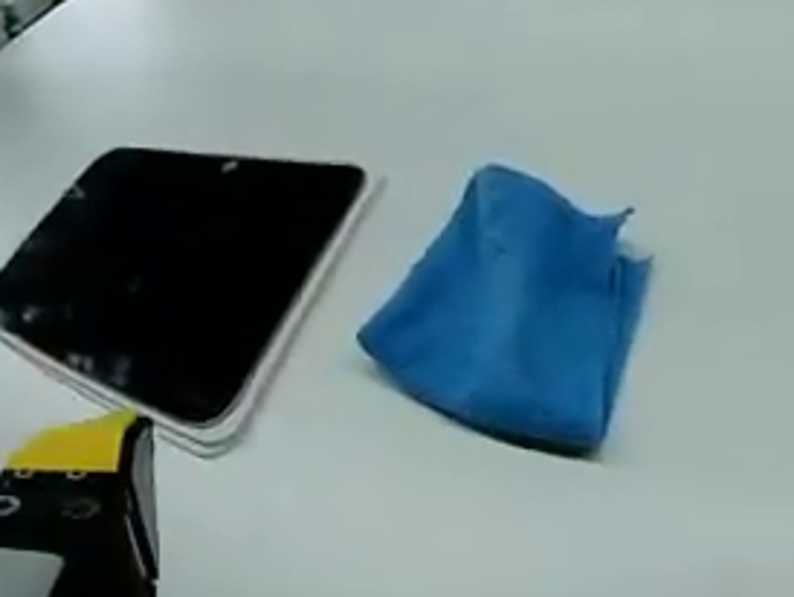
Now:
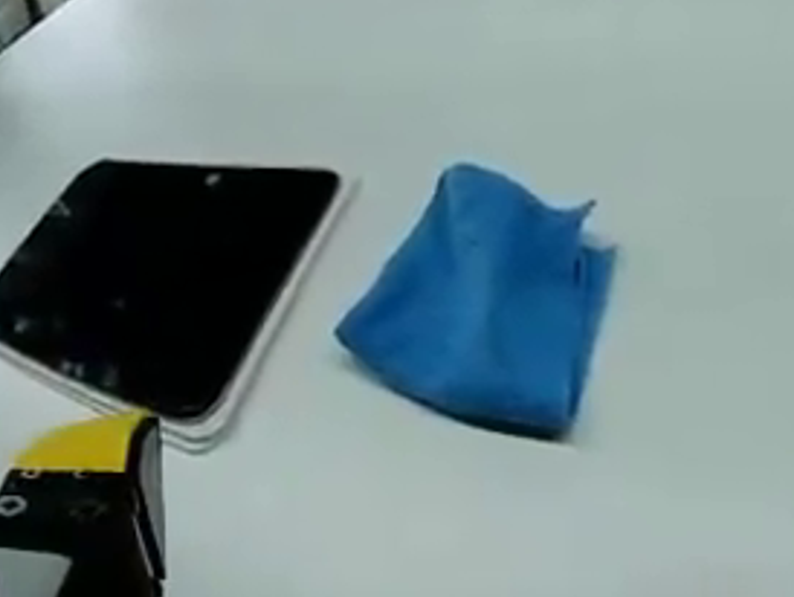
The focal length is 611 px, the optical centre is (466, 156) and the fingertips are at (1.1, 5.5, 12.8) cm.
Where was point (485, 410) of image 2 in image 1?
[510, 424]
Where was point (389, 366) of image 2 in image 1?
[412, 375]
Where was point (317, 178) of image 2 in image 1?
[340, 173]
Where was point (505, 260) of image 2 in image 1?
[536, 268]
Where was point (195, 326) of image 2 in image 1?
[210, 322]
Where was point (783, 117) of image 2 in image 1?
out of view
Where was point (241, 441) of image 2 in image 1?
[255, 446]
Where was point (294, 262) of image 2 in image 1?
[315, 260]
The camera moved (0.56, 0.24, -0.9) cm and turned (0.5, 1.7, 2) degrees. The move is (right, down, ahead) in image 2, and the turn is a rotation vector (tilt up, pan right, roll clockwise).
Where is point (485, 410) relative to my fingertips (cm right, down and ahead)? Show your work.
In image 1: (510, 424)
Lens distortion: too large to triangulate
Depth by eye ≈ 19.6 cm
Right of the camera ≈ 0.6 cm
Down from the camera ≈ 8.7 cm
From the fingertips = (right, down, depth) - fingertips = (0.6, 8.7, 19.6) - (1.1, 5.5, 12.8) = (-0.5, 3.2, 6.8) cm
Between the fingers? no
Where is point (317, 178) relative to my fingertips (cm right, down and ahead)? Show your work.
In image 1: (340, 173)
Lens distortion: small
Without the rotation = (340, 173) rotated by (-0.5, -1.7, -2) degrees = (322, 183)
Shift in x = 322 - 317 = 5 px, too small to triangulate
Depth by eye ≈ 32.0 cm
Right of the camera ≈ -8.0 cm
Down from the camera ≈ 1.2 cm
From the fingertips = (right, down, depth) - fingertips = (-8.0, 1.2, 32.0) - (1.1, 5.5, 12.8) = (-9.1, -4.3, 19.2) cm
Between the fingers? no
